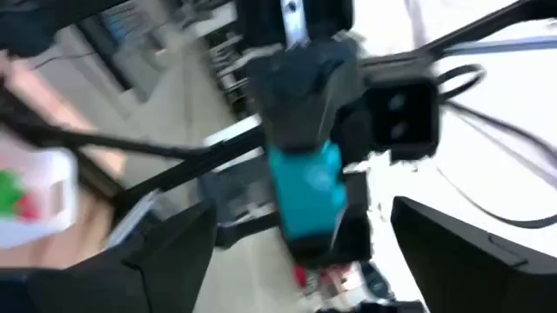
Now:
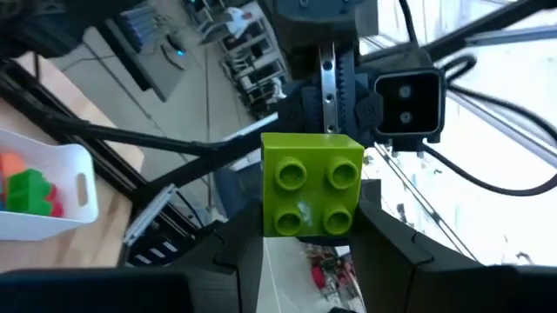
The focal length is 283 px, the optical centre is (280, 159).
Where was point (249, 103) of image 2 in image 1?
[230, 103]
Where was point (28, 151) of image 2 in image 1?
out of view
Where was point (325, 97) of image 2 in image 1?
moved
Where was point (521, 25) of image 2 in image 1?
[495, 36]
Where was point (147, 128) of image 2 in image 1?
[127, 130]
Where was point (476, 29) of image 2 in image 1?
[454, 38]
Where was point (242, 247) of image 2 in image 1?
on the gripper
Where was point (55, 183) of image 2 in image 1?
[28, 192]
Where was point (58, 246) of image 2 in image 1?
[32, 259]
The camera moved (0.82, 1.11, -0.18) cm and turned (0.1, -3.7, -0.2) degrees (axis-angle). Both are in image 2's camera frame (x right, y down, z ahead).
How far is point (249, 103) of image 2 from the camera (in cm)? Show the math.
Same point in image 1: (230, 103)
Lens distortion: small
With the camera's turn undone = (230, 103) rotated by (-0.1, 3.7, 0.2) degrees = (249, 104)
Disparity in y = 104 - 103 = 1 px, too small to triangulate
Estimated depth: about 538.5 cm
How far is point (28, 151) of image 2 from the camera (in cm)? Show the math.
Same point in image 1: out of view, so can't triangulate
Estimated depth: about 42.8 cm
